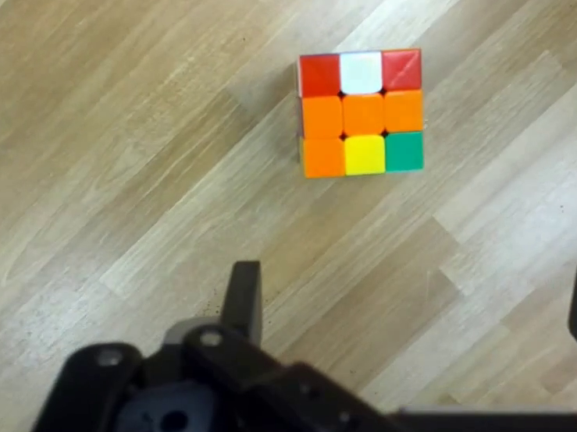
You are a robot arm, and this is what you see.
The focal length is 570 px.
If I'm looking through this camera, how far away is the surface at [83, 362]? A rough figure will do. -> 107 mm from the camera.
For this image, determine the depth of the cube. A rough figure will do. -> 261 mm, roughly.
